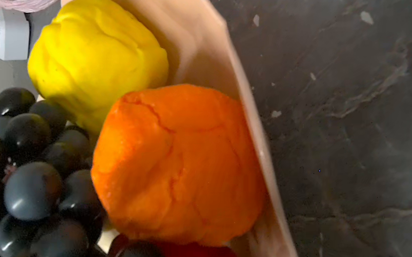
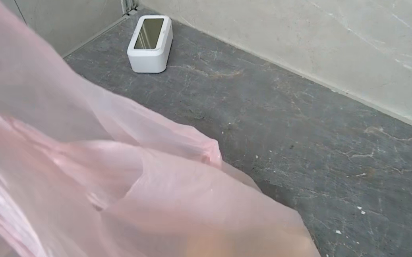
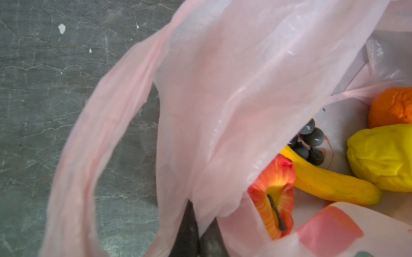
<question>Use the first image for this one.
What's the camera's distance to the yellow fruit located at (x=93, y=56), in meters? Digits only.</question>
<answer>0.160</answer>
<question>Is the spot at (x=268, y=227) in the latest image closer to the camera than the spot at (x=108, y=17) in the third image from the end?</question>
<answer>yes</answer>
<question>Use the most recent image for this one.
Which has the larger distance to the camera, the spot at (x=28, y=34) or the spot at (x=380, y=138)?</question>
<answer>spot at (x=380, y=138)</answer>
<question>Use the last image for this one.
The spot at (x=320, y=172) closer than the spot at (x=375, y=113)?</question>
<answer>yes</answer>
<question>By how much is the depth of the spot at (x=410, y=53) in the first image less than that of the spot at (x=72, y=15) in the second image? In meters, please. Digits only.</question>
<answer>0.542</answer>
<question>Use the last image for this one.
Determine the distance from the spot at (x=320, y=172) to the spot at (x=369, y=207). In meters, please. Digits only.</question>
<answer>0.064</answer>
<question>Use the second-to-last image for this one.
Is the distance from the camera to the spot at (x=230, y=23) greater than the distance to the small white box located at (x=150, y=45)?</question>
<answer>yes</answer>
